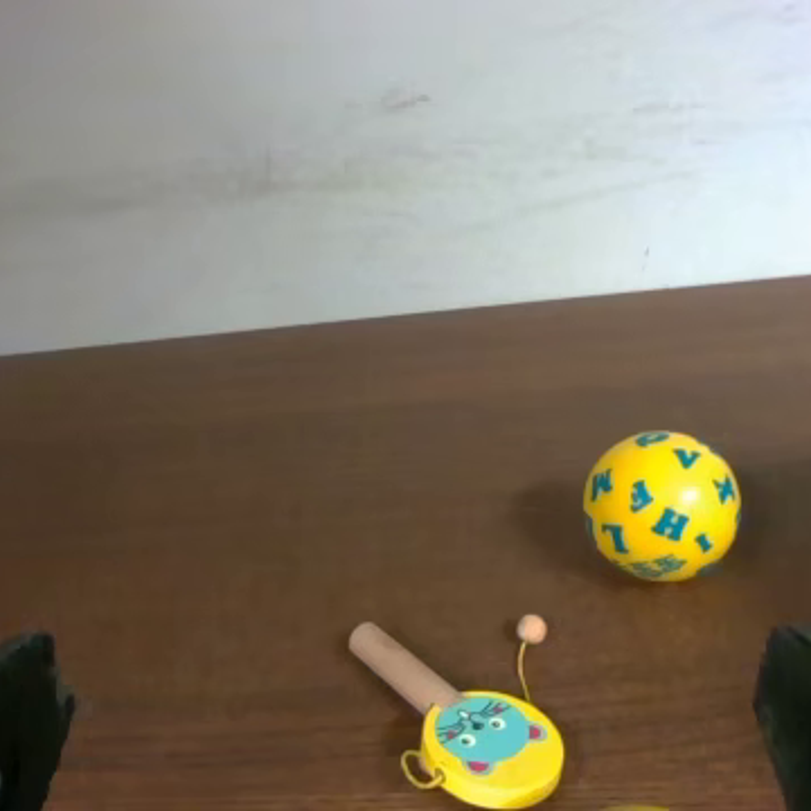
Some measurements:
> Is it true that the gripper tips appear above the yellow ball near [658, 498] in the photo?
No.
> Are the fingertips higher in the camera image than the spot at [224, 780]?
Yes.
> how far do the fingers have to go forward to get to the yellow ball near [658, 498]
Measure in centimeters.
19.4cm more.
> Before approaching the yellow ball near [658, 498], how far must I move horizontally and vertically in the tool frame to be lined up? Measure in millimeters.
The gripper should go 102mm right and 101mm down.
